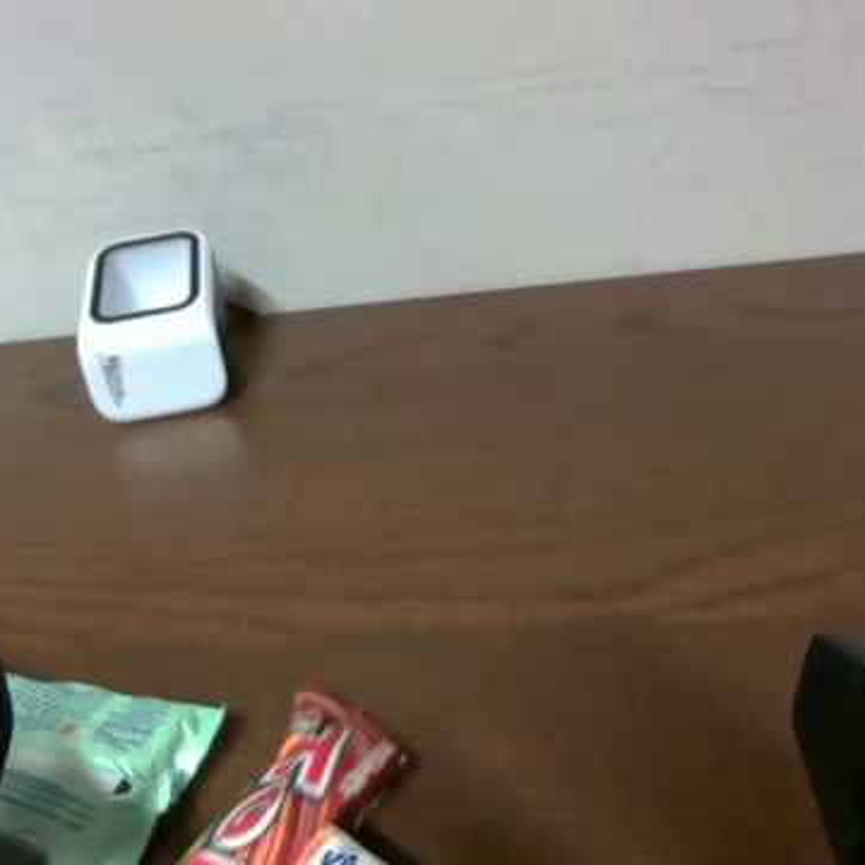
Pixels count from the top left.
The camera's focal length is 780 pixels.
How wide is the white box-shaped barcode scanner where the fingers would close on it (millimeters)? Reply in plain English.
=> From the image, the width of the white box-shaped barcode scanner is estimated at 89mm.
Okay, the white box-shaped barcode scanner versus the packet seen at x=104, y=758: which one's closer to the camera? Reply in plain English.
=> Weighing the white box-shaped barcode scanner against the packet seen at x=104, y=758 for camera distance, the nearer is the packet.
